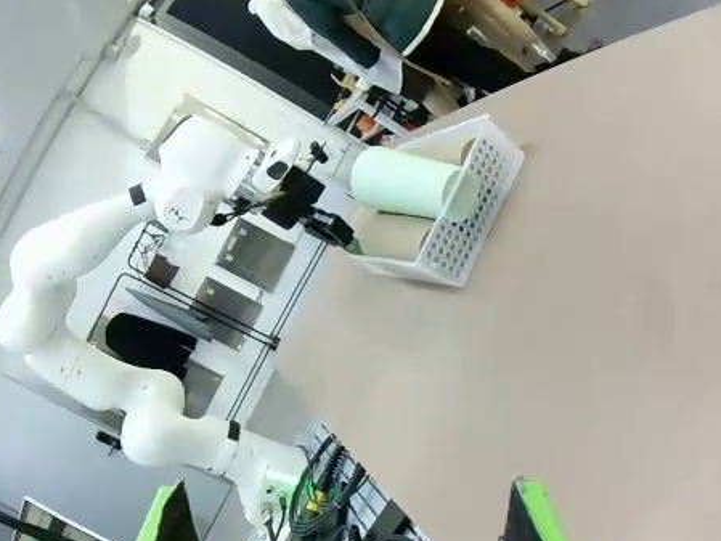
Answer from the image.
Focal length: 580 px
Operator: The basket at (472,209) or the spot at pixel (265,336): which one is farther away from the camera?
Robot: spot at pixel (265,336)
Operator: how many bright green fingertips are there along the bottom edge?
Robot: two of them
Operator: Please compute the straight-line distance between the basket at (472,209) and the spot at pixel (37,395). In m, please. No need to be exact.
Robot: 4.1
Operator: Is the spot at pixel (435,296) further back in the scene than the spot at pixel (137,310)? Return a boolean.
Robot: false
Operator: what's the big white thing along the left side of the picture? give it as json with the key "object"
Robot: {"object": "robot arm"}
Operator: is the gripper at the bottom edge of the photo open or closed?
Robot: it's open
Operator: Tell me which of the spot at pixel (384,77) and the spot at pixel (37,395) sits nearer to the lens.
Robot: spot at pixel (384,77)
